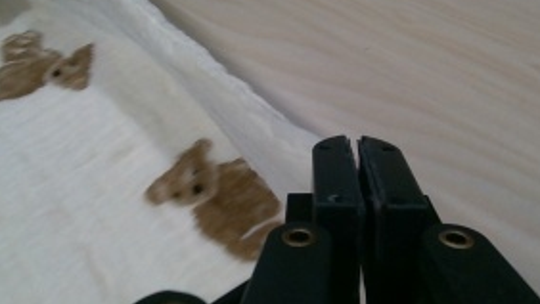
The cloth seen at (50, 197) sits 21 cm from the camera.
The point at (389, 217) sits 7 cm from the camera.
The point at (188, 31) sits 26 cm from the camera.
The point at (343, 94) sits 21 cm from the camera.
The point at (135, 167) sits 21 cm from the camera.
